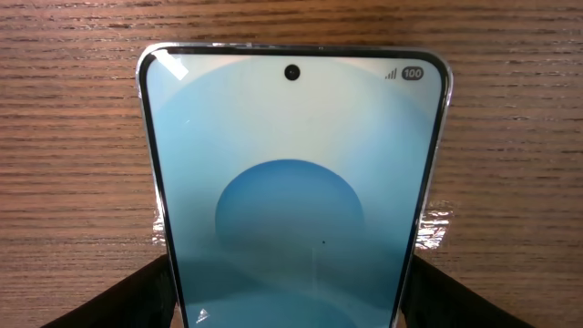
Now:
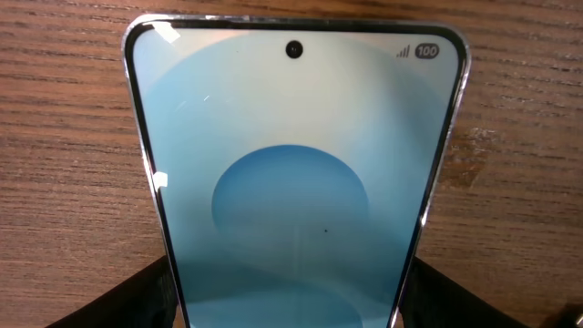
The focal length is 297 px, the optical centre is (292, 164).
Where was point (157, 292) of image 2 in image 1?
on the gripper
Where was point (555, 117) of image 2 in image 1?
[502, 185]
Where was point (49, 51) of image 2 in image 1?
[77, 172]
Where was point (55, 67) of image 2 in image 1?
[81, 184]
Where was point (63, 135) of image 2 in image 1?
[89, 232]
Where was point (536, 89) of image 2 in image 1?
[479, 165]
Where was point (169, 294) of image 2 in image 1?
on the gripper
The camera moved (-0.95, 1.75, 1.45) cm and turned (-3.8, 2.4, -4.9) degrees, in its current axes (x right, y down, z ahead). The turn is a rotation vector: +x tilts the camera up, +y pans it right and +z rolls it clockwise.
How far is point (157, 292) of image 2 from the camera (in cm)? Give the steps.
Match in image 1: it moves with the camera, so can't triangulate
Depth by eye ≈ 7.9 cm
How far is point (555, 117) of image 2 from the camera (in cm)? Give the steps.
Match in image 1: (502, 185)
Lens distortion: small
Corrected for the turn = (502, 185) rotated by (3.8, -2.4, 4.9) degrees = (481, 182)
Parallax in x = 481 - 555 = -74 px
Pixels from centre = 481 - 292 = 189 px
Depth = (focal length · move right - pixels from centre · move ahead) / parallax = (297 · (-0.95) - 189 · 1.45) / (-74) = (-282.15 - 274.05) / (-74) = -556.2 / (-74) = 7.5 cm
